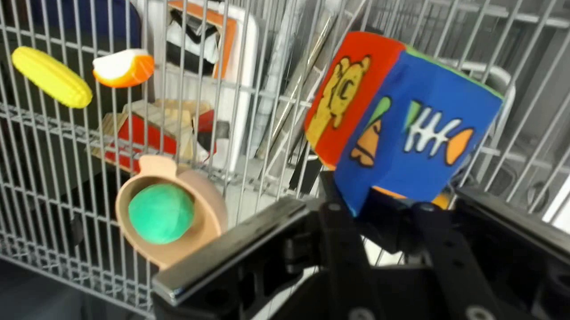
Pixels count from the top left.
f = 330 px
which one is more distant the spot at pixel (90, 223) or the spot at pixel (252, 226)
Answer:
the spot at pixel (90, 223)
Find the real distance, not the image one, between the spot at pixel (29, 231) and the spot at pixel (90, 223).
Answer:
123 millimetres
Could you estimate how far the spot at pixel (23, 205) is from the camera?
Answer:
478 millimetres
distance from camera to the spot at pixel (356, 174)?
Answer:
146 millimetres
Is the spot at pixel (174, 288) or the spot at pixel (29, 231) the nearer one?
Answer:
the spot at pixel (174, 288)
